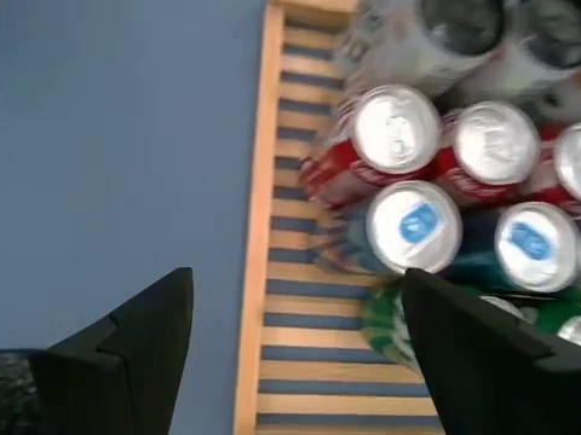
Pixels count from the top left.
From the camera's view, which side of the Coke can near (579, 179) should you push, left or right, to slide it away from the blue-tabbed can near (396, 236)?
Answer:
Left.
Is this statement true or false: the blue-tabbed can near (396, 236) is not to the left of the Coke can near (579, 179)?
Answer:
False.
